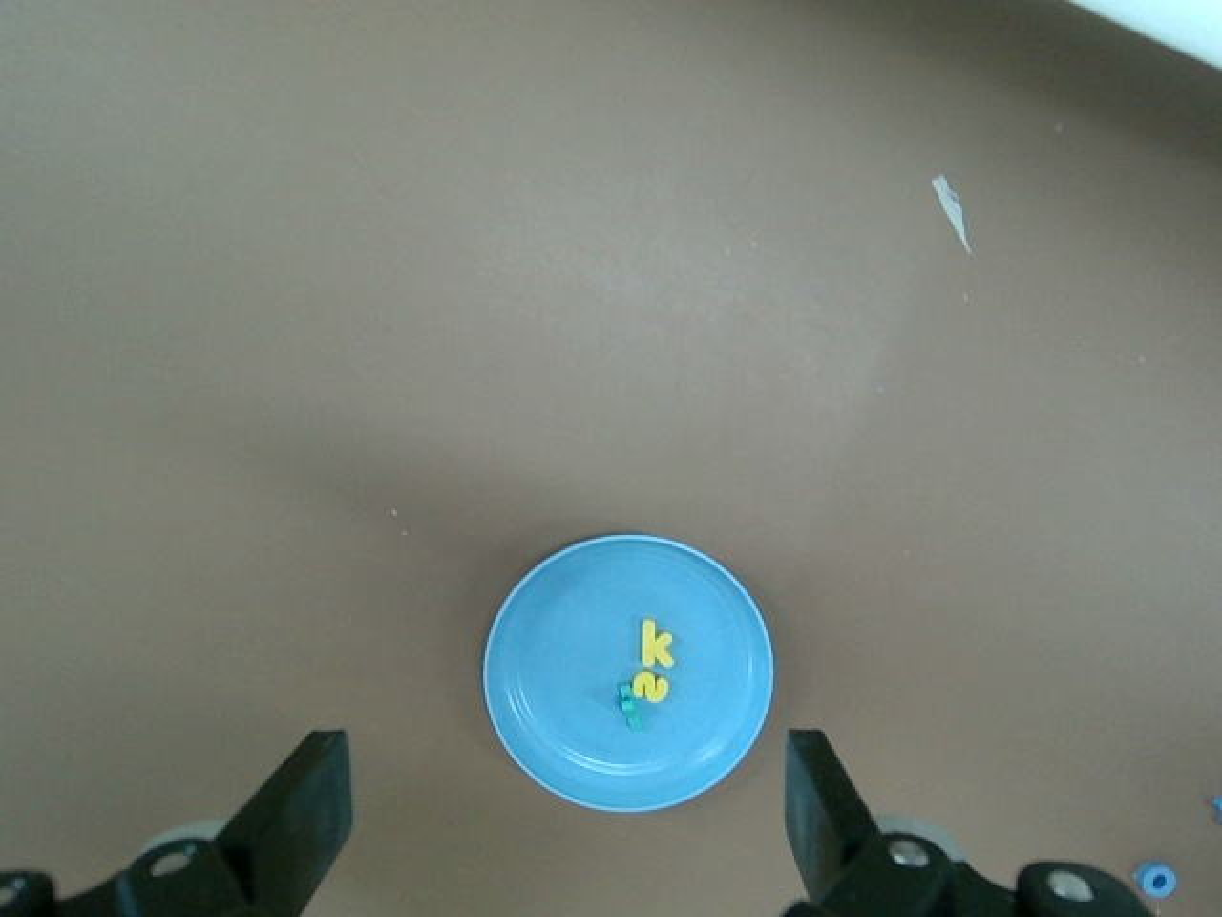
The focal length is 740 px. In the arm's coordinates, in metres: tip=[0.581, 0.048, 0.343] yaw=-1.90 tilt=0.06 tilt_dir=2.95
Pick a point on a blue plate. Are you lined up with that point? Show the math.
Blue plate: at (569, 639)
Spot straight below the gripper: (598, 482)
Offset right in the image ≈ -0.023 m
Offset up in the image ≈ -0.110 m
Image right, in the arm's axes = (cos(yaw), sin(yaw)) = (cos(-1.90), sin(-1.90)) = (-0.323, -0.946)
Image up, in the arm's axes = (-sin(yaw), cos(yaw)) = (0.946, -0.323)
Move = offset right × image right + offset up × image up = -0.023 × (-0.323, -0.946) + (-0.110) × (0.946, -0.323) = (-0.097, 0.057) m
Target = tip + move = (0.581, 0.048) + (-0.097, 0.057) = (0.484, 0.105) m
Length of the move = √((-0.097)² + 0.057²) = 0.113 m
Lined up (within 0.02 m)? 0.113 ≥ 0.02, so no
